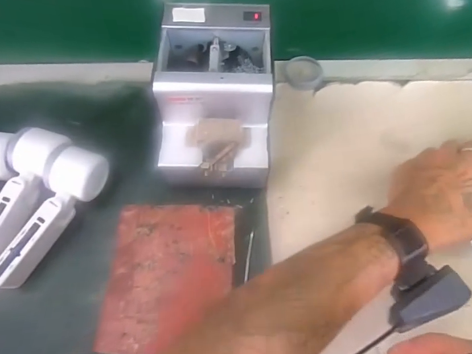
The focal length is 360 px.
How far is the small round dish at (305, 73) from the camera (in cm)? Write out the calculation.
Edges: (282, 73), (323, 73)
Actual span ≈ 6.1 cm
Span in pixels = 323 - 282 = 41 px
Depth = focal length * actual span / span in pixels = 360 * 6.1 / 41 = 53.6 cm
